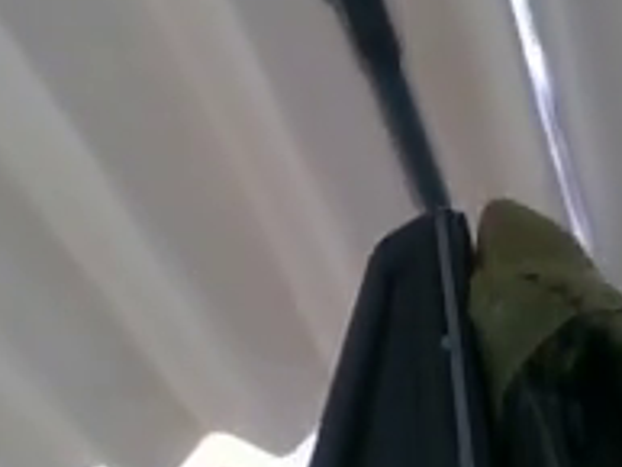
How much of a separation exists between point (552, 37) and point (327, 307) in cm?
38.5

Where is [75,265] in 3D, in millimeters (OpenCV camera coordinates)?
(-231, 32, 1060)

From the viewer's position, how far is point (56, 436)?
1.269 m

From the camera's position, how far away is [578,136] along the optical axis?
958mm

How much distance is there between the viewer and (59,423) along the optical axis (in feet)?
4.103

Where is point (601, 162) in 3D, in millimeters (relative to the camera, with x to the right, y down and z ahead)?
(274, -68, 983)

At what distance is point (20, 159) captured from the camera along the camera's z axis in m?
0.961

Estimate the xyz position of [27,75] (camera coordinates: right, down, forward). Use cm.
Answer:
(-23.3, -13.0, 89.6)

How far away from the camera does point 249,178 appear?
0.986m

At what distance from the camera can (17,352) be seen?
114.8cm

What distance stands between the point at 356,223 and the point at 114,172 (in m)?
0.233

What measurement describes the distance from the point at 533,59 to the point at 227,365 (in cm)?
50.9

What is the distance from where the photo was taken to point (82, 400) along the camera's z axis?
1216 millimetres

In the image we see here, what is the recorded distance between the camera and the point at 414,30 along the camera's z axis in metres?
0.886

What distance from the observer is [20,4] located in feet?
2.772

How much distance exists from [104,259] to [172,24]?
0.291m
